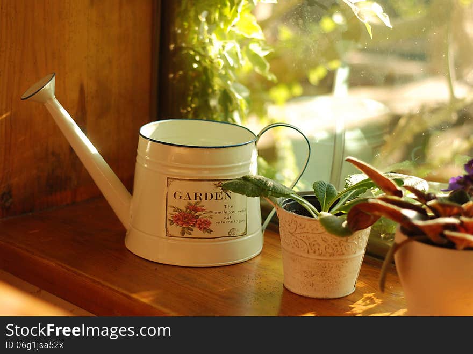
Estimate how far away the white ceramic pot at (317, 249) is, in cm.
85.2
